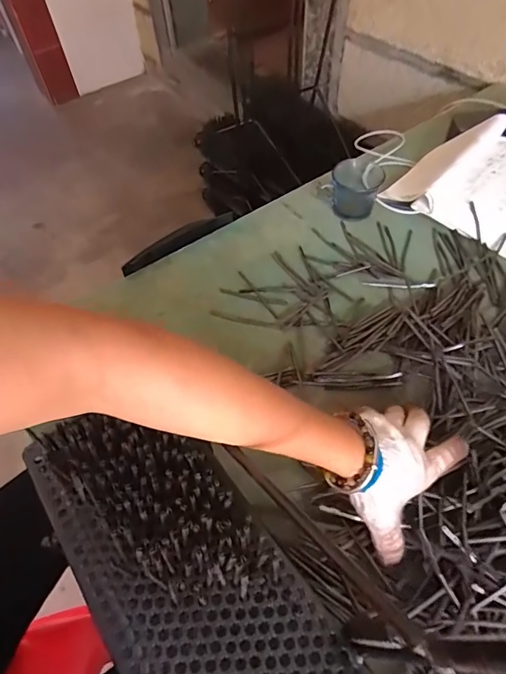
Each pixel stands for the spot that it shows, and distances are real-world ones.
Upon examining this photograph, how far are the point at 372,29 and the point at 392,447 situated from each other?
120.6 centimetres

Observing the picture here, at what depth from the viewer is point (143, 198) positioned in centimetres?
164.4

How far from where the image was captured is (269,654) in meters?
0.310

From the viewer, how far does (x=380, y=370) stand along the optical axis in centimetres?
53.1

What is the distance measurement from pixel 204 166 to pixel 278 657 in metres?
1.417

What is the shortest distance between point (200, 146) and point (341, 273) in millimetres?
1009

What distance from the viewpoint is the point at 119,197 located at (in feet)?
5.469

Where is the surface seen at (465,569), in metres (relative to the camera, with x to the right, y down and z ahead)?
(0.183, 0.200, 0.383)

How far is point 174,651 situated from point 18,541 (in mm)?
288

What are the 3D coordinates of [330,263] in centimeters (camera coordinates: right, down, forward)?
(11.4, -11.1, 63.8)

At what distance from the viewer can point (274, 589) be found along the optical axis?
1.092 ft

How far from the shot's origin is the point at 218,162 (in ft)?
4.421

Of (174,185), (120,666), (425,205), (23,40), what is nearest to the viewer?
(120,666)

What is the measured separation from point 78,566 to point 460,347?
1.501ft

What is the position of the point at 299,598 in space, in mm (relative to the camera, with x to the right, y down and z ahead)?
(34, 197, 330)

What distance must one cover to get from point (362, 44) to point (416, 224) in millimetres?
786

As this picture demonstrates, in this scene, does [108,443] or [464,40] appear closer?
[108,443]

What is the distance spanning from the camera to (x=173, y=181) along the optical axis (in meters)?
1.708

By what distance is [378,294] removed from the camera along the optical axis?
595 millimetres

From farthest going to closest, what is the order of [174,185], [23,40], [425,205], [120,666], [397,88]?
[23,40], [174,185], [397,88], [425,205], [120,666]

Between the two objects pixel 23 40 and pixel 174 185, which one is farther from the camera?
pixel 23 40

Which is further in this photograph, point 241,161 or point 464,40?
point 241,161

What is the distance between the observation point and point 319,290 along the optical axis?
597mm
